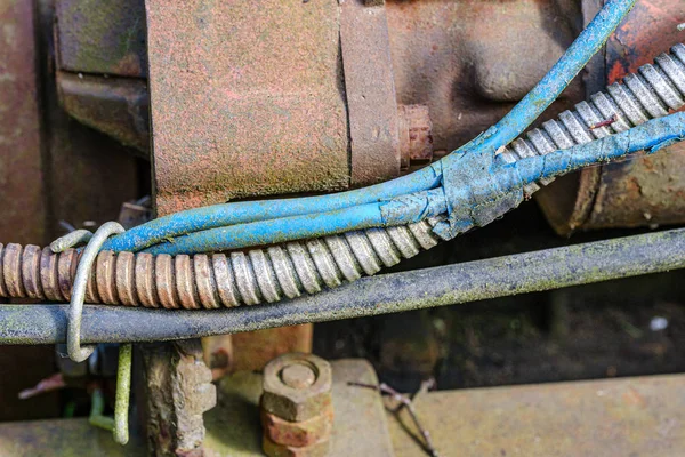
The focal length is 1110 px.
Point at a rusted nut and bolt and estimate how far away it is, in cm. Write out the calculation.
Position in the image: (414, 135)
Endpoints: (413, 105), (416, 165)
Apparent size = √((416 − 413)² + (165 − 105)²) = 60 px
True size ≈ 2.1 cm
Distance from the camera = focal length × true size / apparent size = 1110 × 2.1 / 60 = 38.9 cm
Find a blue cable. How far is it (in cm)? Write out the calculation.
Position in the image: (307, 225)
Endpoints: (143, 250), (444, 202)
Apparent size = √((444 − 143)² + (250 − 202)²) = 305 px
True size ≈ 9.9 cm
Distance from the camera = focal length × true size / apparent size = 1110 × 9.9 / 305 = 36.0 cm
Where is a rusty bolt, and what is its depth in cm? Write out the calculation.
Position in the image: (298, 429)
Endpoints: (264, 431), (331, 427)
Apparent size = √((331 − 264)² + (431 − 427)²) = 67 px
True size ≈ 2.6 cm
Distance from the camera = focal length × true size / apparent size = 1110 × 2.6 / 67 = 43.1 cm
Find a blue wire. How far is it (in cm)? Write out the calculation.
Position in the image: (433, 200)
Endpoints: (145, 250), (684, 131)
Apparent size = √((684 − 145)² + (250 − 131)²) = 552 px
True size ≈ 17.8 cm
Distance from the camera = focal length × true size / apparent size = 1110 × 17.8 / 552 = 35.8 cm
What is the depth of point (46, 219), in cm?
45.9
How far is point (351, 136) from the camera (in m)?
0.374
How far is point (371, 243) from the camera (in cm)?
36.1
